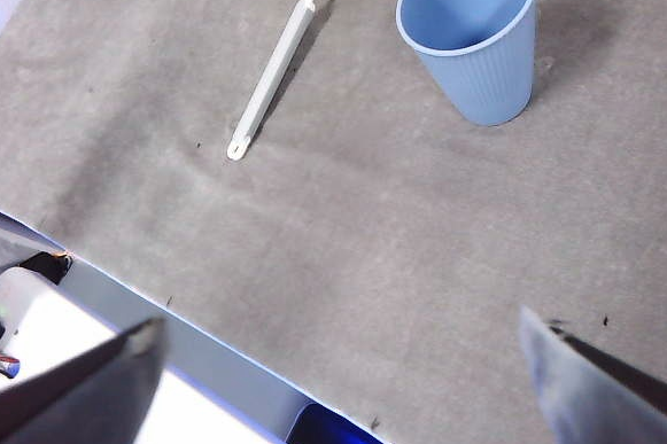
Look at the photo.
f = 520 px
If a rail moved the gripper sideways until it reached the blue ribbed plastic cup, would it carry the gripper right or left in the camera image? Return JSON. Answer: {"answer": "right"}
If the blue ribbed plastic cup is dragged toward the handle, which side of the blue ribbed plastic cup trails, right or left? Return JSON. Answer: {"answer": "right"}
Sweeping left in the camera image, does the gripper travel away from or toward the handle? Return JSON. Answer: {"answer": "toward"}
